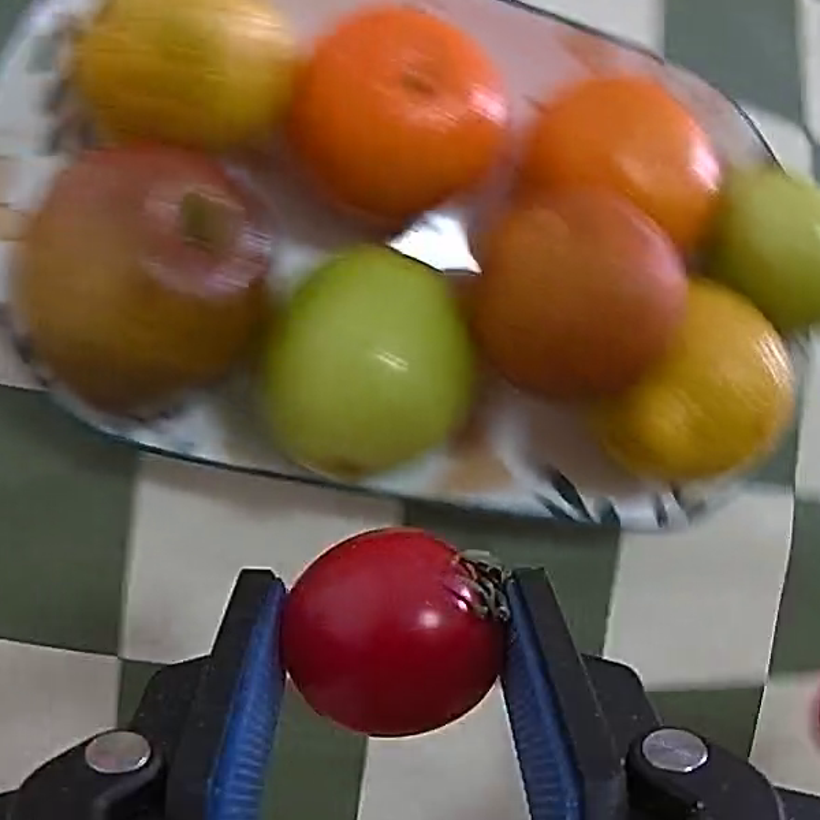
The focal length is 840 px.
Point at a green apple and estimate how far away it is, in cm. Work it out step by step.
Position in the image: (368, 373)
Edge pixels: (323, 263), (401, 463)
Size in pixels = sqrt((401 - 323)**2 + (463 - 263)**2) = 215 px
Real size ~ 5.2 cm
Distance = focal length * real size / size in pixels = 840 * 5.2 / 215 = 20.3 cm
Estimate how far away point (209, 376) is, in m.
0.19
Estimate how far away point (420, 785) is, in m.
0.25
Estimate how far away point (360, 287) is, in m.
0.20
